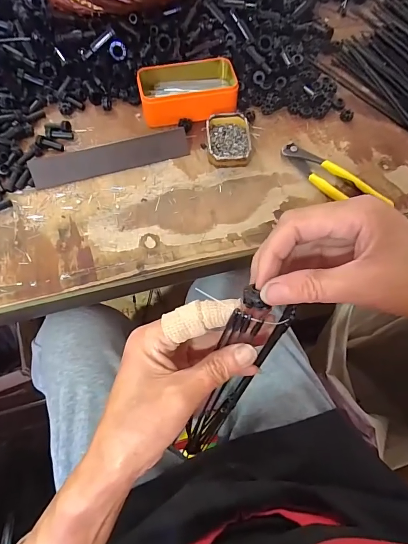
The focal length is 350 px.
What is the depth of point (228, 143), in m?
0.502
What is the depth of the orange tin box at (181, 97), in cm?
53.7
